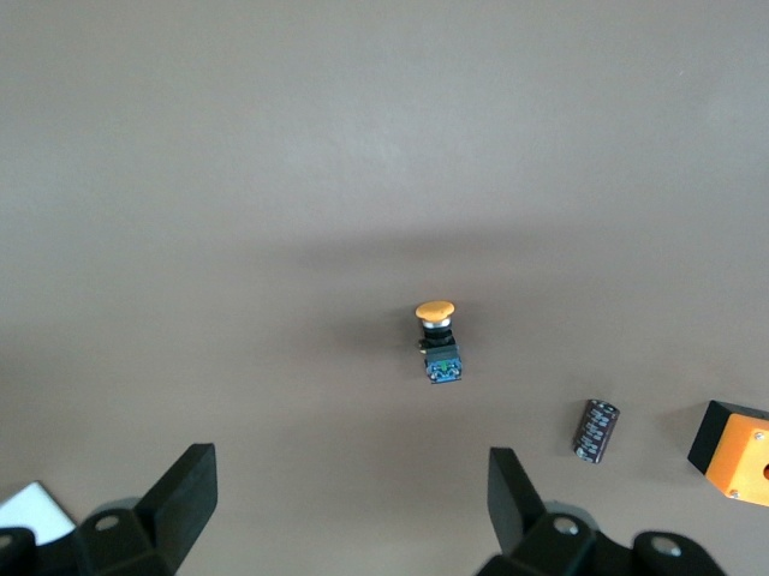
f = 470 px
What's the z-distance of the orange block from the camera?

455 mm

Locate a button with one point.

column 440, row 341

